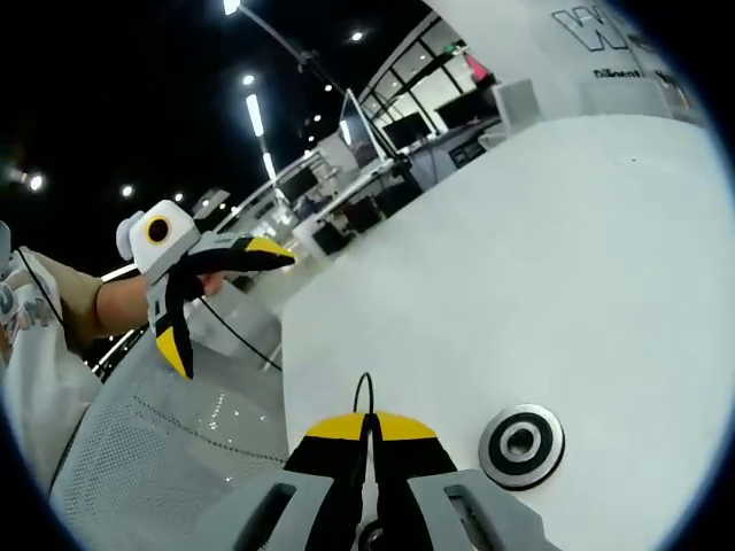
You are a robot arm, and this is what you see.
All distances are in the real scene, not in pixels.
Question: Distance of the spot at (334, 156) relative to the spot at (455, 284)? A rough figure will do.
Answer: Approximately 4.75 m.

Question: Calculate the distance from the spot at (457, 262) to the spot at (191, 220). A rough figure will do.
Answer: About 0.29 m.

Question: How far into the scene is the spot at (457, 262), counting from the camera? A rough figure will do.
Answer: 0.26 m or so.

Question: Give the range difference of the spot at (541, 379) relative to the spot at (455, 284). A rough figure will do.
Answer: Depth difference is -0.12 m.

